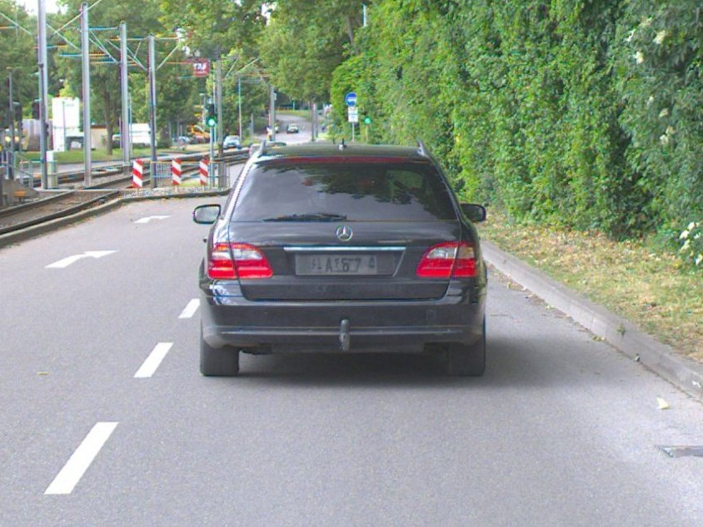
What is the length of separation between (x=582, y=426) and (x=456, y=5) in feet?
118

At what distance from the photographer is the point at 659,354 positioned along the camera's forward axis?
1932 centimetres

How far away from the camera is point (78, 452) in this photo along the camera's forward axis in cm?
1371

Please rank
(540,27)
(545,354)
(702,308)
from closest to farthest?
(545,354), (702,308), (540,27)

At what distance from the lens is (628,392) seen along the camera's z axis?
17.1 m

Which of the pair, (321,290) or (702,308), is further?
(702,308)

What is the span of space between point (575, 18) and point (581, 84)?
875 mm

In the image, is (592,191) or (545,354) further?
(592,191)

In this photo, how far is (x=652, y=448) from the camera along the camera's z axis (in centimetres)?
1419

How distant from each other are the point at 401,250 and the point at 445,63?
39.6 m

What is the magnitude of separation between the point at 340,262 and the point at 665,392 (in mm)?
2184

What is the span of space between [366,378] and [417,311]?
152 cm

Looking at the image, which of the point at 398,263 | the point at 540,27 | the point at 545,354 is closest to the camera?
the point at 398,263

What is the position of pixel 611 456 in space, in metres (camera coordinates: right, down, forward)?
(1.24, 0.92, 13.63)

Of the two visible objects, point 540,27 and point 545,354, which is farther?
point 540,27

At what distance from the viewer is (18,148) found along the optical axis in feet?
256

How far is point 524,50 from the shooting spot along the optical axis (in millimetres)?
40911

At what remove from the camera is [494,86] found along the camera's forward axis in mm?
50159

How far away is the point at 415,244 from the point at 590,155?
18667 millimetres

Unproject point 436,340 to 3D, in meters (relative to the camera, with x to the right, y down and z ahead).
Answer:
(0.49, 0.44, 16.59)

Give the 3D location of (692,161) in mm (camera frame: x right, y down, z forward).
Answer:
(3189, -947, 26579)

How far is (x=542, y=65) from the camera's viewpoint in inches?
1499

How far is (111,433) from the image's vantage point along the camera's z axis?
1459 centimetres
